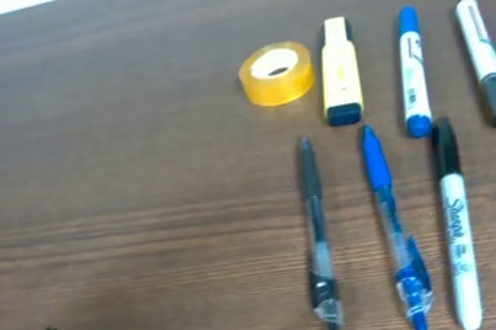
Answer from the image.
In the camera image, the blue pen at pixel x=412, y=279 is present on which side of the yellow tape roll: right or left?
A: right
B: left
=> A: right
Which way, right or left in the camera view, would the blue pen at pixel x=412, y=279 need to slide to close the horizontal gap with the yellow tape roll?
A: left
B: right
=> A: left
Which has less clearance from the photo's bottom edge, the yellow tape roll or the blue pen at pixel x=412, y=279?
A: the yellow tape roll
B: the blue pen
=> B: the blue pen
